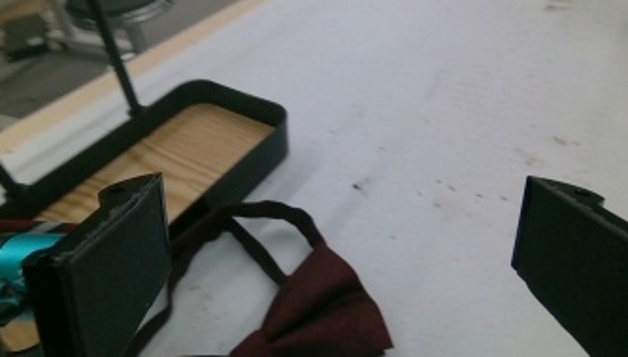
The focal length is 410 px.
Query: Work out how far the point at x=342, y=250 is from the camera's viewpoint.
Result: 229 mm from the camera.
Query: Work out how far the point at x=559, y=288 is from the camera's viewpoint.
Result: 86 mm from the camera.
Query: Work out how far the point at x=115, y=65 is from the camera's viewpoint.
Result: 252 mm from the camera.
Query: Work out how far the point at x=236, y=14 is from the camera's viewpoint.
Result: 510 mm from the camera.
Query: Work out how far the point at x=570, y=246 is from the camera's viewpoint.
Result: 83 mm from the camera.
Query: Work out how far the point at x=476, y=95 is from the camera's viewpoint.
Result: 327 mm from the camera.
